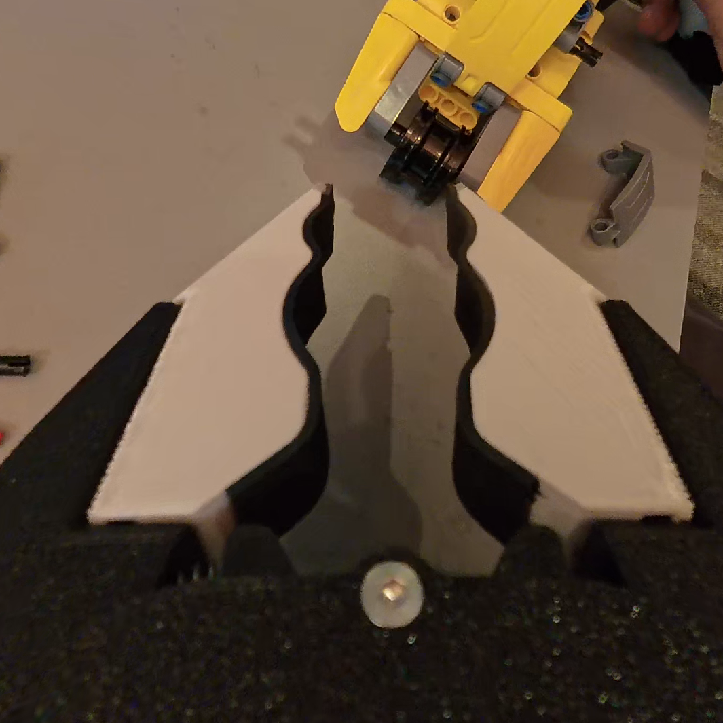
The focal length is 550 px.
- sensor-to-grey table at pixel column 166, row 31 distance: 173mm
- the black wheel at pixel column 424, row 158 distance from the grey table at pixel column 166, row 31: 101mm
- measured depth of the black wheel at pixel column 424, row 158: 166mm
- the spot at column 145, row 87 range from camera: 167mm
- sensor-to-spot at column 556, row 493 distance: 69mm
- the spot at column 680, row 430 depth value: 73mm
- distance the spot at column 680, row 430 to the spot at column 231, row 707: 60mm
